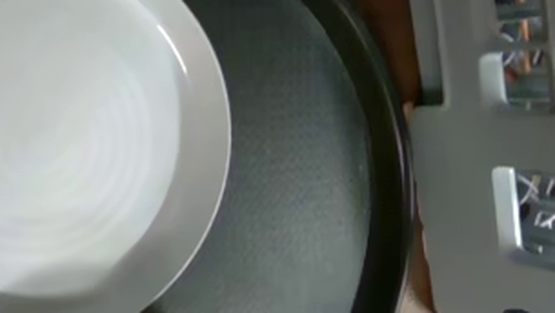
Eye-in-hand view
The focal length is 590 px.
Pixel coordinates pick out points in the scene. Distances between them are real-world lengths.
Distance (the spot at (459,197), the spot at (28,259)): 10.7 in.
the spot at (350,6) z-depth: 13.8 in.
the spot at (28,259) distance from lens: 10.6 in.
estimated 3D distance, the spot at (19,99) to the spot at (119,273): 3.9 in.
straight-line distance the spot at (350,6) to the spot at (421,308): 9.0 in.
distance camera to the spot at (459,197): 15.9 in.
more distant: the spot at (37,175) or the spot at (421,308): The spot at (421,308).
